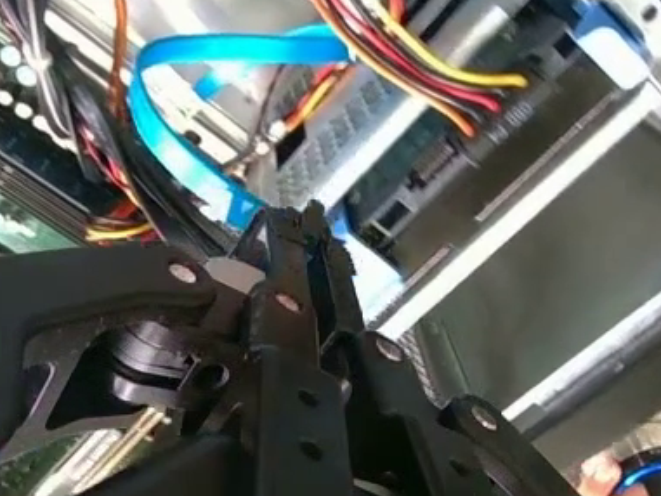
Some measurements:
1. What is the depth value of the surface at (26, 290)? (Unit: centimeters)
8.6
2. How far is the surface at (115, 372) from where the picture was taken? (Unit: centimeters)
10.4
3. Is the surface at (14, 75) more distant from the camera than 11 centimeters?
yes
4. How far off is the surface at (517, 117) from whoever took this picture? (Unit: centimeters)
16.4
